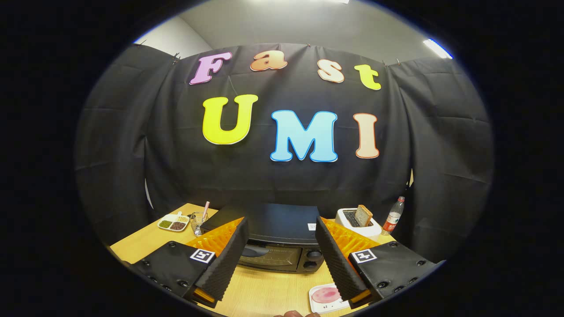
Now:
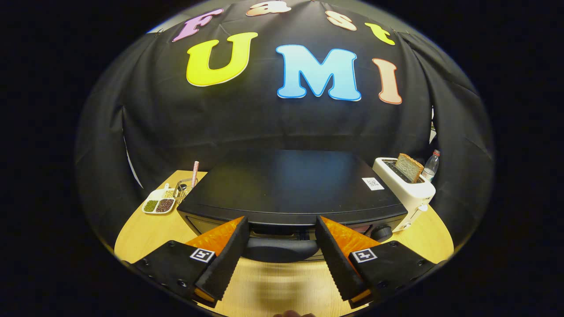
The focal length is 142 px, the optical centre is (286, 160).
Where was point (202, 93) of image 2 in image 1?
[214, 147]
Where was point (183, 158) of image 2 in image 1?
[193, 195]
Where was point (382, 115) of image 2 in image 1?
[358, 170]
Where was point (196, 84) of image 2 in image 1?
[210, 140]
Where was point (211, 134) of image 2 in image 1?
[219, 182]
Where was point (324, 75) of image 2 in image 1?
[307, 140]
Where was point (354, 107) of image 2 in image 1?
[331, 166]
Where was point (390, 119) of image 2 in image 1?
[366, 173]
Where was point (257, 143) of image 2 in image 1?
[253, 193]
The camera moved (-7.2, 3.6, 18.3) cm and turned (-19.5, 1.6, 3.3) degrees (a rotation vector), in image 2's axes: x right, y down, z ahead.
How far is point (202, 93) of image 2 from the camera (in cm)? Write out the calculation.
Match in image 1: (214, 147)
Lens distortion: too large to triangulate
Depth ≈ 42.2 cm
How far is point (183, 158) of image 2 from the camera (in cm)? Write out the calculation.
Match in image 1: (193, 195)
Lens distortion: too large to triangulate
Depth ≈ 52.1 cm
